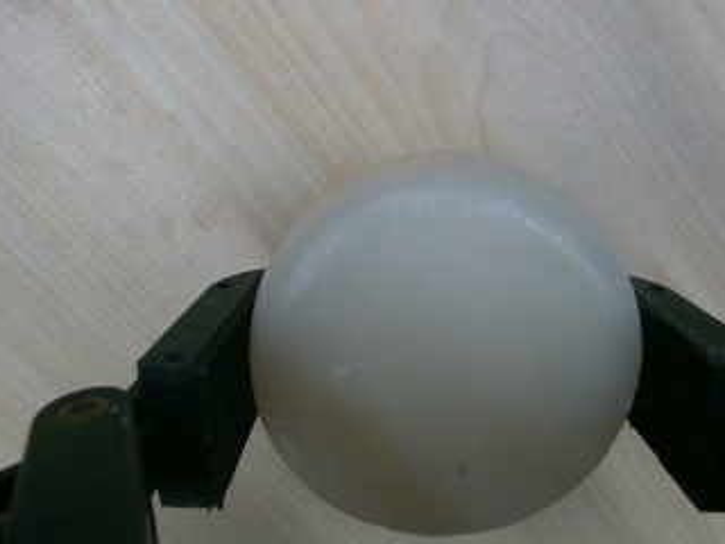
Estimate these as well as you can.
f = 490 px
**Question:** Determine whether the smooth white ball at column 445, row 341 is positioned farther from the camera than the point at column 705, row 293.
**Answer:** No

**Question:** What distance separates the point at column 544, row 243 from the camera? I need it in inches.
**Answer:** Approximately 2.8in

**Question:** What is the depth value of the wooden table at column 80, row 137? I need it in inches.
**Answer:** Approximately 4.7in

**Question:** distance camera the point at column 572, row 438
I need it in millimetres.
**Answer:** Approximately 78mm

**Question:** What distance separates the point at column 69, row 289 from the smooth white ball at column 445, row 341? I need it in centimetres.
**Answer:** Approximately 10.1cm

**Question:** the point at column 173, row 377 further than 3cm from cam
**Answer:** Yes

